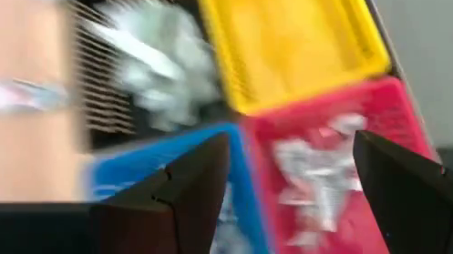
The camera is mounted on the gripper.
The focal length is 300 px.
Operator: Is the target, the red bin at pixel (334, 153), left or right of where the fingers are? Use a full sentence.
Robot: Relative to the end effector, the red bin at pixel (334, 153) falls on the right.
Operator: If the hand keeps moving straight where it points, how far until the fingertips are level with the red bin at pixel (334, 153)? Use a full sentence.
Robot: Counting only the direction the gripper points, the red bin at pixel (334, 153) is ahead of the jaw tips by 10.8 cm.
